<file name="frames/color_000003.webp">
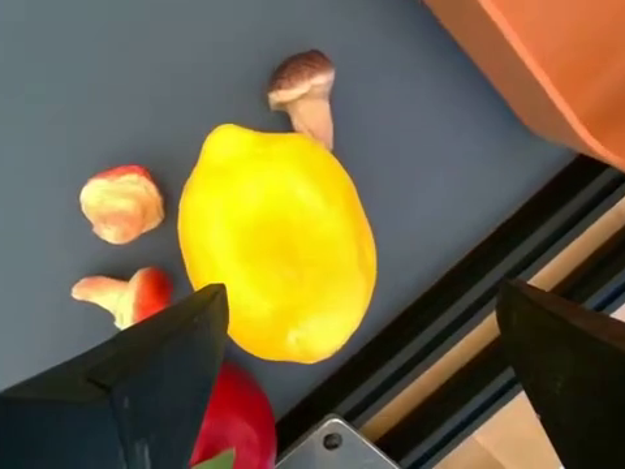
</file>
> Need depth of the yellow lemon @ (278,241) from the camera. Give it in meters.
0.130
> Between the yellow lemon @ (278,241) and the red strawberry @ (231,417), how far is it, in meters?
0.070
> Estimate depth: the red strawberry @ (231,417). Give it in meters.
0.152
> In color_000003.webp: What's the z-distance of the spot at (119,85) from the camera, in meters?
0.150
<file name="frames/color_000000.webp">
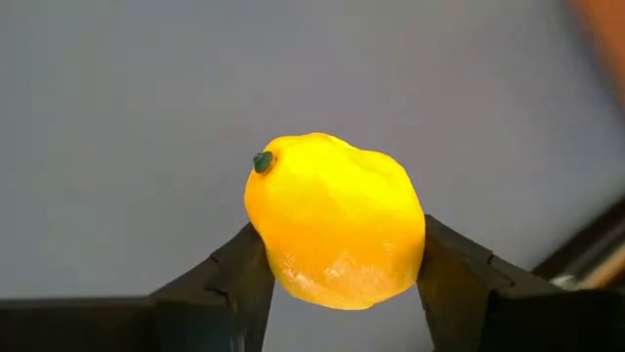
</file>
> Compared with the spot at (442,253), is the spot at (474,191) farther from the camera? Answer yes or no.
yes
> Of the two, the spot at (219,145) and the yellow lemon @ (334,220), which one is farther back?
spot at (219,145)
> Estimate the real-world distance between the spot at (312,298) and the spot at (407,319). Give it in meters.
0.173
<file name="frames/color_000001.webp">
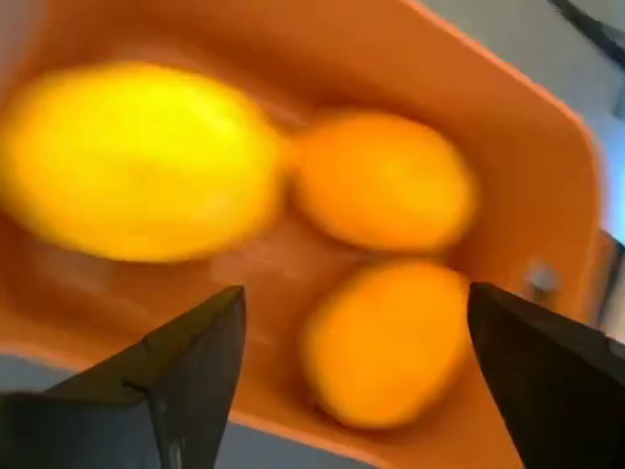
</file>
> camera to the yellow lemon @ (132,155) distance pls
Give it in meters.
0.124
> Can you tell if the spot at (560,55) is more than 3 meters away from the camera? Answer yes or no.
no
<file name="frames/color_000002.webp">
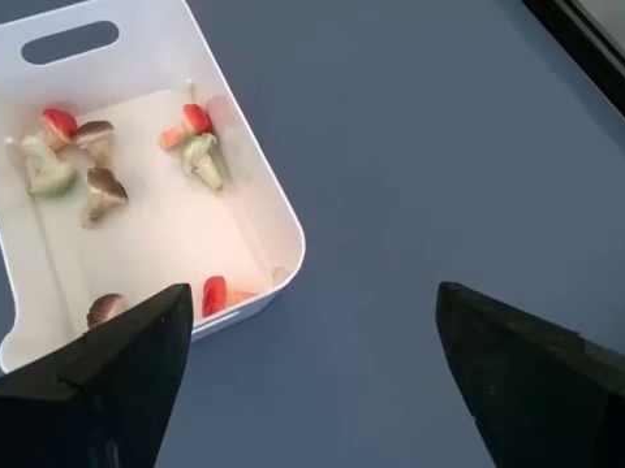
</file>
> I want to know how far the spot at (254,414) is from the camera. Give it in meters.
0.240
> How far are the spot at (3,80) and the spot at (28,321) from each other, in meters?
0.150
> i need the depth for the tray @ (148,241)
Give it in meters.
0.261
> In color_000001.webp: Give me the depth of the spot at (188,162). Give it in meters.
0.129
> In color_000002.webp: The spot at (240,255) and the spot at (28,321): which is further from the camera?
spot at (240,255)
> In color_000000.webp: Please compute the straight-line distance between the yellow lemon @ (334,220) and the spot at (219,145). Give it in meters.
0.134
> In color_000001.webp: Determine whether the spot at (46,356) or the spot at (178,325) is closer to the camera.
spot at (178,325)
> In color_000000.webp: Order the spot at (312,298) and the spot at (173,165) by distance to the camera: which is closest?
spot at (312,298)
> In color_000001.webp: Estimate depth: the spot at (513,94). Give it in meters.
0.151
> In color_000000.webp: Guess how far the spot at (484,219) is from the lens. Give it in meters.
0.243
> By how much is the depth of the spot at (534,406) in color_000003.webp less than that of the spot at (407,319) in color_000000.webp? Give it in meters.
0.140
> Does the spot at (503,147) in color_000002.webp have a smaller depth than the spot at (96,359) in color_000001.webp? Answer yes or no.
no
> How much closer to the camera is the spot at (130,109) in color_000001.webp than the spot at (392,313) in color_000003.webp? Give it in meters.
0.082
